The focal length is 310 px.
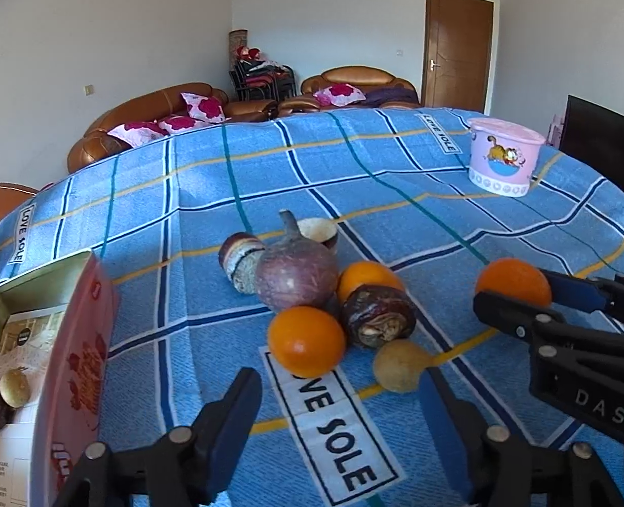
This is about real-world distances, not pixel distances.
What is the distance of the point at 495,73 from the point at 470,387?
447.4 centimetres

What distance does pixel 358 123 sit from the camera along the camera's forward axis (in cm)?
41.2

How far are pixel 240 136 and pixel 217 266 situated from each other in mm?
223

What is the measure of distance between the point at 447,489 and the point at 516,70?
13.517ft

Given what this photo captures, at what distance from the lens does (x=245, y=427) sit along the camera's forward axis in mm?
87

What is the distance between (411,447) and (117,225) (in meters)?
0.340

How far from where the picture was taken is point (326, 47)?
3.428 meters

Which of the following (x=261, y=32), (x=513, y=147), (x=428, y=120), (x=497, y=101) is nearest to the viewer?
(x=513, y=147)

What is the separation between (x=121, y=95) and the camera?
215.7 cm

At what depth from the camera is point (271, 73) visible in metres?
3.320

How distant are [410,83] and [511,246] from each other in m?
3.819

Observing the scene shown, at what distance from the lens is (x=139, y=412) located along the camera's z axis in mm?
129

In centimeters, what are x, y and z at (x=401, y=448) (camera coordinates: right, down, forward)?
(3.9, 8.6, 11.3)

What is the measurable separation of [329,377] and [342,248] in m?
0.117

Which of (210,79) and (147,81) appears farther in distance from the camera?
(210,79)

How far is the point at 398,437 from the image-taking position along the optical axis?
11.8 centimetres

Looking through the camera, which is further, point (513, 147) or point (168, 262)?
point (513, 147)

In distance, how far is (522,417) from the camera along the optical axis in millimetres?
113

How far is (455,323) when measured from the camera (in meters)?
0.170

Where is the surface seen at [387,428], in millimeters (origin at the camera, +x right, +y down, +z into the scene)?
(34, 80, 123)

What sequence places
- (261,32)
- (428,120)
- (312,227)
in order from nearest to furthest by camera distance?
(312,227) < (428,120) < (261,32)

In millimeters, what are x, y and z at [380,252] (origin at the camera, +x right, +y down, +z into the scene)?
(52, -1, 232)

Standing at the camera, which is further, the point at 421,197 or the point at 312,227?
the point at 421,197
